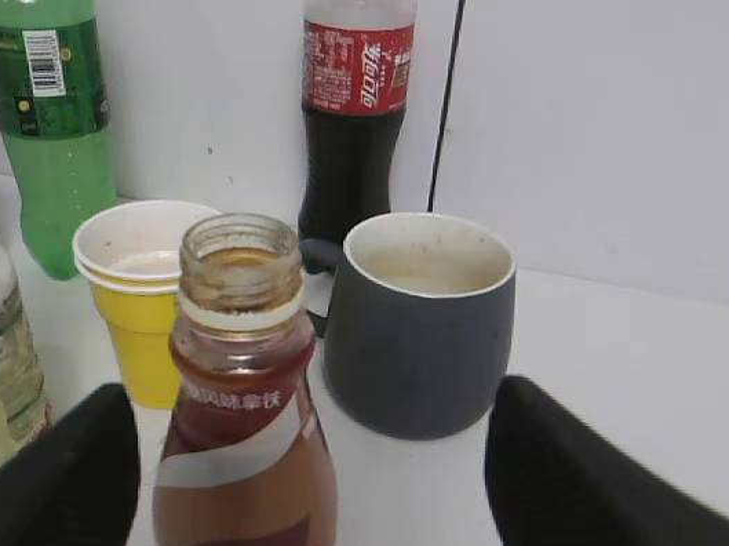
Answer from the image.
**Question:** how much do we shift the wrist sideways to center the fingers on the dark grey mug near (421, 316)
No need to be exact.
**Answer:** 4 cm to the right

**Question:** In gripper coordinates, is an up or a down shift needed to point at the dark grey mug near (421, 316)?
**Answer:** down

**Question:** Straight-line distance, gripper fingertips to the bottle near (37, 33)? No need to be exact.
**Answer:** 30 cm

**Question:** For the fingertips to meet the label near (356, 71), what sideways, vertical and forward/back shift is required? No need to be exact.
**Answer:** 3 cm to the right, then 3 cm up, then 27 cm forward

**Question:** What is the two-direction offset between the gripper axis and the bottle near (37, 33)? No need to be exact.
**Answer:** 13 cm to the left, then 5 cm up

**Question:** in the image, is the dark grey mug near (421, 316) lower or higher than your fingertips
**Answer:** higher

